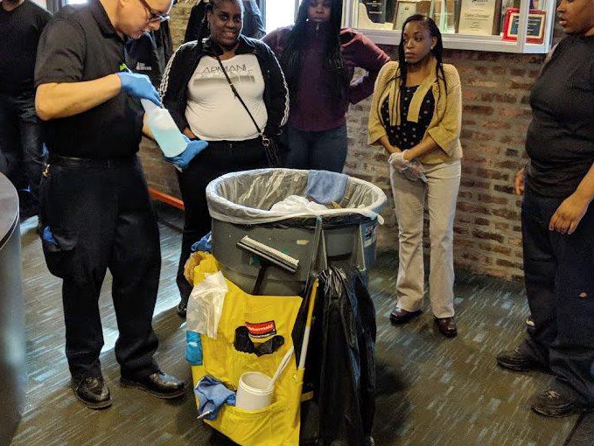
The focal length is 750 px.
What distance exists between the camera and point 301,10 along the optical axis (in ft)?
12.1

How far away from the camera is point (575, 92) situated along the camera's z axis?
2714 millimetres

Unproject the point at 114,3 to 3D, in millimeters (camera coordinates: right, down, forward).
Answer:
(-632, -758, 2583)

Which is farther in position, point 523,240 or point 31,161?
point 31,161

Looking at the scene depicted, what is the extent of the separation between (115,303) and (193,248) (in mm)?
372

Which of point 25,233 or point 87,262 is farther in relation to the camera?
point 25,233

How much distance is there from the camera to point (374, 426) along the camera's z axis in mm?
2849

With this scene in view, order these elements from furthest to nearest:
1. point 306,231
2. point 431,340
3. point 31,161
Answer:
point 31,161, point 431,340, point 306,231

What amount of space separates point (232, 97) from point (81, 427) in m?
1.50

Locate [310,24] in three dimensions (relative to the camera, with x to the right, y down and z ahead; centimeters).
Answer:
(7, -99, 371)

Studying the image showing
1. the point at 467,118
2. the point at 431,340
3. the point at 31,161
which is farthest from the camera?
the point at 31,161

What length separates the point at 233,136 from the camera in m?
3.35

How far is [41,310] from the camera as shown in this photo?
3754 millimetres

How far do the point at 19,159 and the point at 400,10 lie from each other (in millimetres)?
2776

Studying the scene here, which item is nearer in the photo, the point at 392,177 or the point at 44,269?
the point at 392,177

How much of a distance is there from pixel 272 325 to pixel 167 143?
2.46ft

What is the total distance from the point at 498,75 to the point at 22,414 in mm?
2883

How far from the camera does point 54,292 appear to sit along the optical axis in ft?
13.0

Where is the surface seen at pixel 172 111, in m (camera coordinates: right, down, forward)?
(-0.56, -0.50, 3.34)

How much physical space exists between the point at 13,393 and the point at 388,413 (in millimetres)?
1396

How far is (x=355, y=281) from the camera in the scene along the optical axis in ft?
7.95

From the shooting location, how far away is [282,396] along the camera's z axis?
2456 mm

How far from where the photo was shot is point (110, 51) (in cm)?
260
